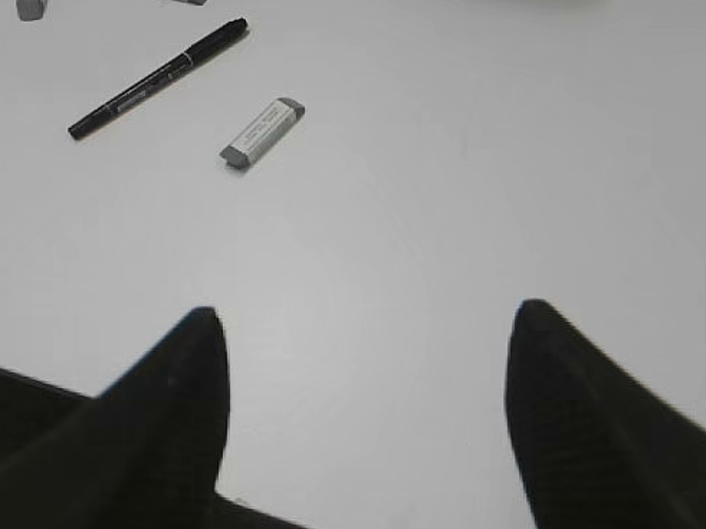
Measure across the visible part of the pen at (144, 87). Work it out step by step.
Physical size ≈ 13.8 cm
Endpoints: (71, 135), (246, 22)
Size in the image = √((246 - 71)² + (135 - 22)²) = 208 px
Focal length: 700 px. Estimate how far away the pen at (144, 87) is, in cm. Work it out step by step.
Depth = focal length × physical size / size in the image = 700 × 13.8 / 208 = 46.4 cm
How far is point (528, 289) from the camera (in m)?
0.381
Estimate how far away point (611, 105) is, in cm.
44.8
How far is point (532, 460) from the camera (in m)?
0.108
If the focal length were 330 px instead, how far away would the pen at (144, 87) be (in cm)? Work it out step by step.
Depth = focal length × physical size / size in the image = 330 × 13.8 / 208 = 21.9 cm
